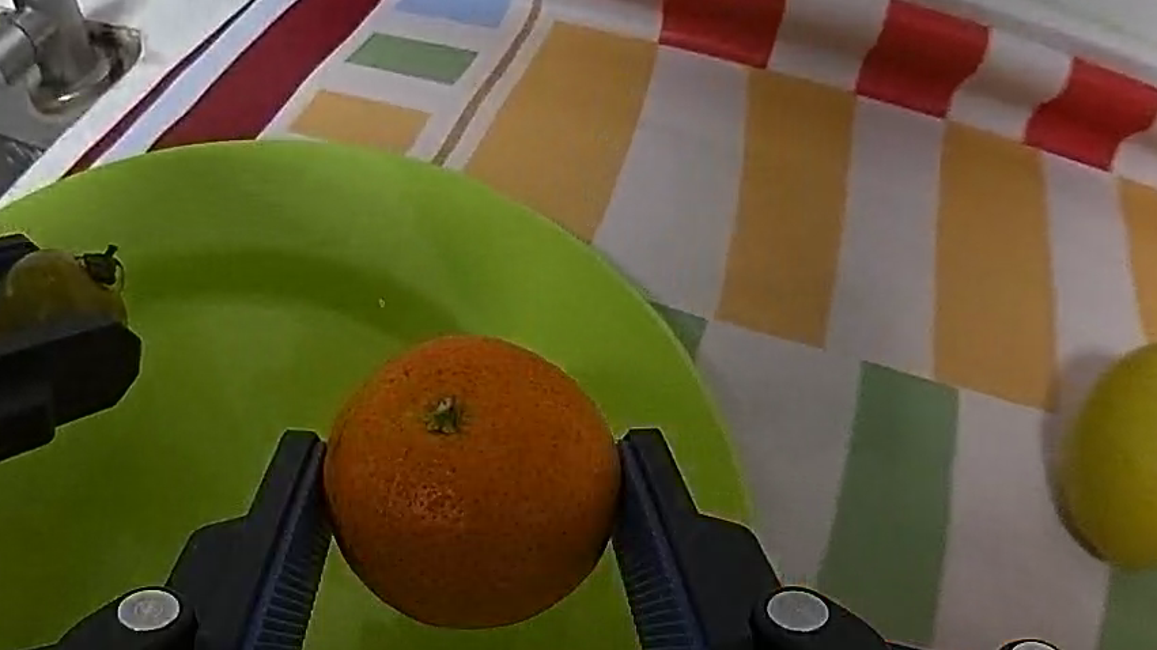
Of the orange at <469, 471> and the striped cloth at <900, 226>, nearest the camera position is the orange.
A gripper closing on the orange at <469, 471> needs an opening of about 3.9 centimetres.
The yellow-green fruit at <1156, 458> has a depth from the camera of 12.2 centimetres.
